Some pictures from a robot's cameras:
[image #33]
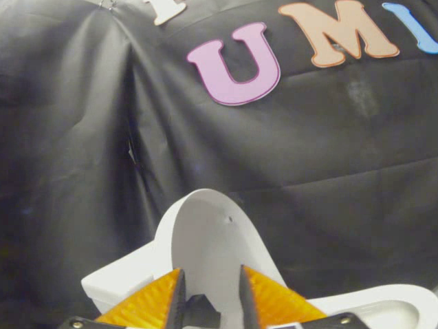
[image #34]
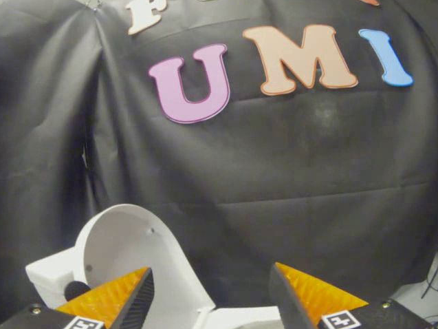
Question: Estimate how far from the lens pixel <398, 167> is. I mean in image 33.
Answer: Approximately 56.1 centimeters

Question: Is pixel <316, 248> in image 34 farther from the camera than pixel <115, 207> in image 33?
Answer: Yes

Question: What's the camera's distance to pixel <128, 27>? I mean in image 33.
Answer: Approximately 87.8 centimeters

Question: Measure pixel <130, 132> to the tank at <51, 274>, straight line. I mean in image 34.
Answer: Approximately 72.2 centimeters

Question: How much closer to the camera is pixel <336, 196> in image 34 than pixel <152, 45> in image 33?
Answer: 18.1 centimeters

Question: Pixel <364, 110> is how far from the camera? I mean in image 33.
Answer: Approximately 60.0 centimeters

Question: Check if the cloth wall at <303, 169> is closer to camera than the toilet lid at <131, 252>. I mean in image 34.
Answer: No

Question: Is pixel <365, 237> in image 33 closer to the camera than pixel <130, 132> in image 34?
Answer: Yes

